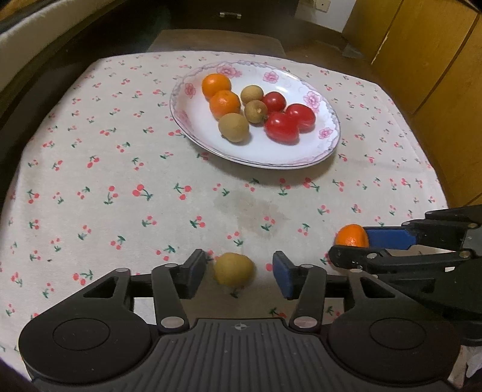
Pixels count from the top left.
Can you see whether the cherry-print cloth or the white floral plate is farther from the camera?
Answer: the white floral plate
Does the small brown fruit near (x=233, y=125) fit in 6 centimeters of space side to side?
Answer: yep
